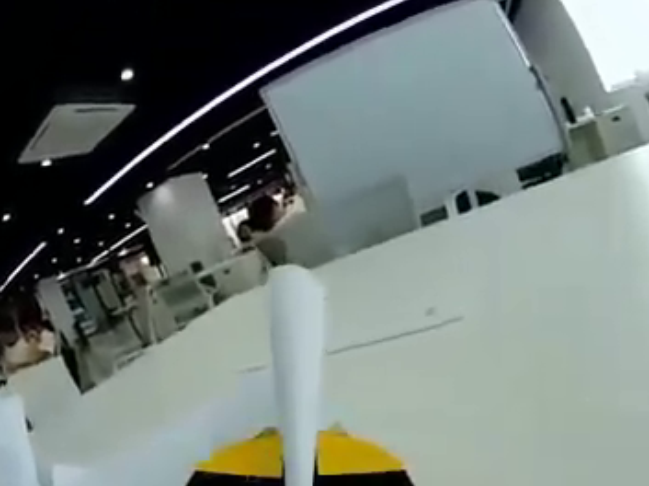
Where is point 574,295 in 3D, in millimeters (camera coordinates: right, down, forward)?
(218, 43, 284)

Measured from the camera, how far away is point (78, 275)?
4602mm

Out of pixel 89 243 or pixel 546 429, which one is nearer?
pixel 546 429

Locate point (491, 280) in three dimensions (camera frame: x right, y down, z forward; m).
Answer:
(0.189, 0.041, 0.407)

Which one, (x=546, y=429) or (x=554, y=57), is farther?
(x=554, y=57)

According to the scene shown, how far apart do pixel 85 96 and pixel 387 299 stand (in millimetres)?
3354

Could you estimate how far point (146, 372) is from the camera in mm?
665

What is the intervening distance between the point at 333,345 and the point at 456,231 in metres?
0.426

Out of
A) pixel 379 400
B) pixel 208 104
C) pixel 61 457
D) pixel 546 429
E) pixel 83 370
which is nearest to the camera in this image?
pixel 546 429

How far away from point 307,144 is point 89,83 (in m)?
2.999

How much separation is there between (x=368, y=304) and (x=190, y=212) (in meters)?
5.327

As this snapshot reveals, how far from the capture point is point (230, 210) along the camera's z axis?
18.940 feet

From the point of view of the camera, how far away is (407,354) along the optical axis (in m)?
0.334

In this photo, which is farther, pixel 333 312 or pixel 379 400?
pixel 333 312

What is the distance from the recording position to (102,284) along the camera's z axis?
472.2 centimetres

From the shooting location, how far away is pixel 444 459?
0.184m

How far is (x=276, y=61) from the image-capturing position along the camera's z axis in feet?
13.431

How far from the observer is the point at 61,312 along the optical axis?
4436mm

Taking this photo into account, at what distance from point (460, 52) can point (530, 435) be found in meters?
1.248

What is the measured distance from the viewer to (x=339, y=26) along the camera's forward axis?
3802 millimetres

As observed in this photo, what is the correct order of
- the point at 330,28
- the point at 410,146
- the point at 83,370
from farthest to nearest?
the point at 330,28, the point at 83,370, the point at 410,146

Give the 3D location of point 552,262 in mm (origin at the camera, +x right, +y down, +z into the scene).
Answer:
(252, 19, 374)

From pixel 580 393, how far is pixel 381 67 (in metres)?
1.205
